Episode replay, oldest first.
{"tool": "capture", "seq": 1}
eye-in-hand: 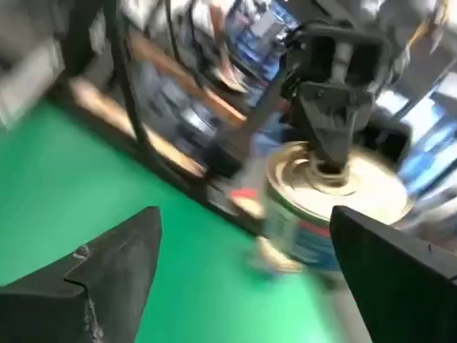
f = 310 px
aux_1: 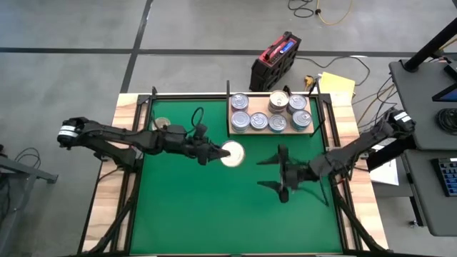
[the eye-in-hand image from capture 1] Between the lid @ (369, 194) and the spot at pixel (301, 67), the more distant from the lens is the spot at pixel (301, 67).
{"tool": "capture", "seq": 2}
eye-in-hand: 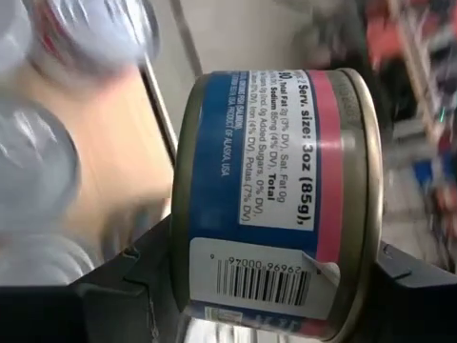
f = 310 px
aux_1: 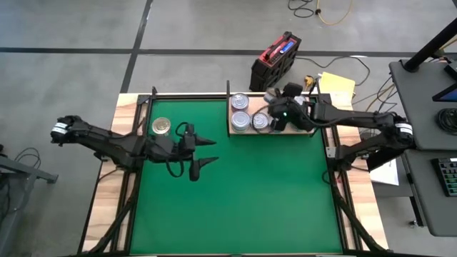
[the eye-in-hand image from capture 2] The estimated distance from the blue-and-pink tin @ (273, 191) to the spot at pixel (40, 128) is 7.5 inches.
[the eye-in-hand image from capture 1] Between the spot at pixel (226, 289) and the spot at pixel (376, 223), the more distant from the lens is the spot at pixel (226, 289).
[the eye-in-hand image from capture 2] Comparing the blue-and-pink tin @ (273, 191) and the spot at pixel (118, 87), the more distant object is the spot at pixel (118, 87).
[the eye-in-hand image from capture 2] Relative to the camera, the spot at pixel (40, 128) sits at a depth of 8.0 inches.
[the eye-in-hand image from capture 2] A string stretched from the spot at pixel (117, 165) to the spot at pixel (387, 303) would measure 9.9 inches.
